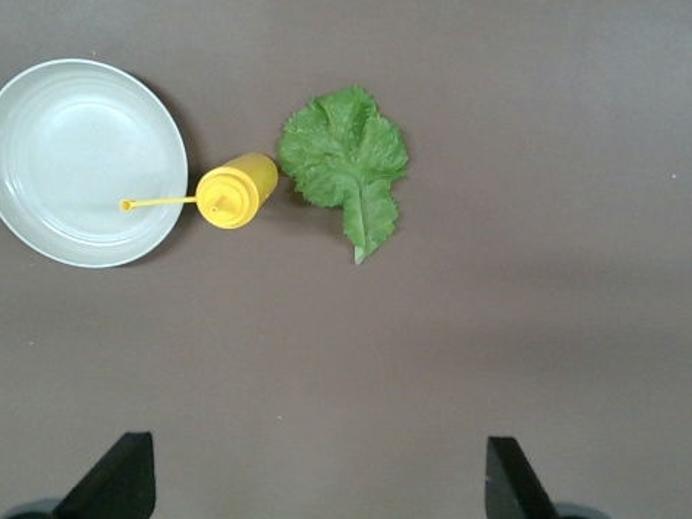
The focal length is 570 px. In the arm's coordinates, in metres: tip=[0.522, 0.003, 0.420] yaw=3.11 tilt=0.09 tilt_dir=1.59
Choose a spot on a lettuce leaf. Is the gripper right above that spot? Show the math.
Lettuce leaf: at (346, 163)
Going straight down, the gripper lands at: (345, 219)
Offset right in the picture ≈ 0.002 m
Offset up in the picture ≈ 0.054 m
Picture right, in the arm's axes = (cos(yaw), sin(yaw)) = (cos(3.11), sin(3.11)) = (-1.000, 0.032)
Picture up, in the arm's axes = (-sin(yaw), cos(yaw)) = (-0.032, -1.000)
Move = offset right × picture right + offset up × picture up = 0.002 × (-1.000, 0.032) + 0.054 × (-0.032, -1.000) = (-0.004, -0.054) m
Goal = tip + move = (0.522, 0.003) + (-0.004, -0.054) = (0.518, -0.051) m
Length of the move = √((-0.004)² + (-0.054)²) = 0.054 m
Lined up (within 0.02 m)? 0.054 ≥ 0.02, so no
